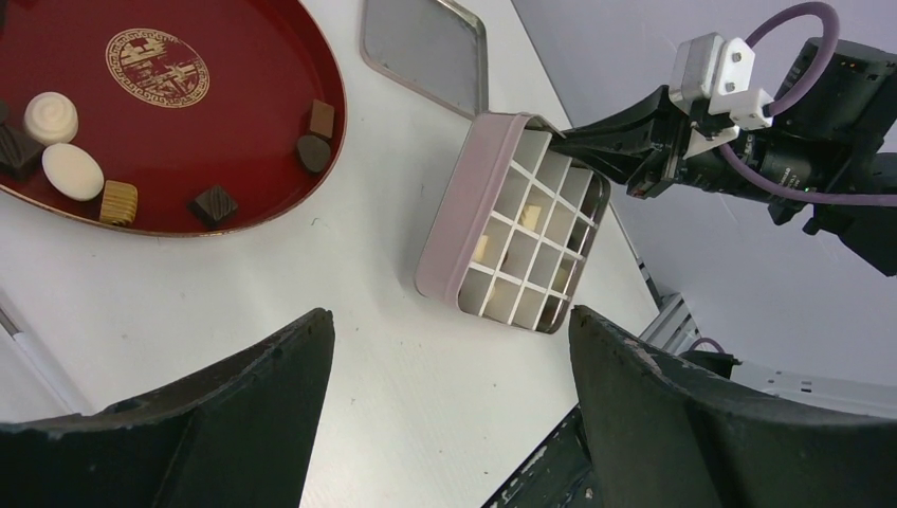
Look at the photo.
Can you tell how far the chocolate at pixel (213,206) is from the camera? 34.2 cm.
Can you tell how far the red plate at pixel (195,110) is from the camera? 37.1 cm.
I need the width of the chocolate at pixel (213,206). 2.7 cm.
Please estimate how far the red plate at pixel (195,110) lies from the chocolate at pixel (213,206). 9.2 cm.
